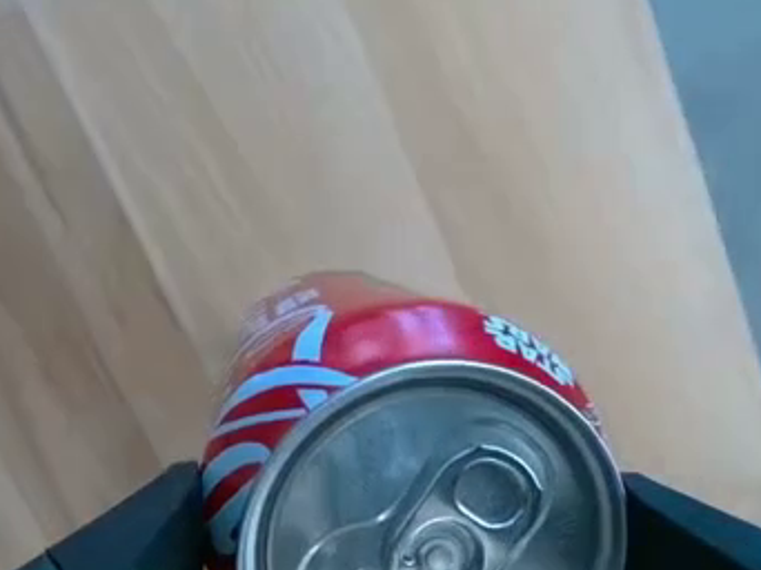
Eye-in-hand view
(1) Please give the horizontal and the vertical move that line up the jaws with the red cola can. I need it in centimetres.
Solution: left by 0.4 cm, up by 1.1 cm
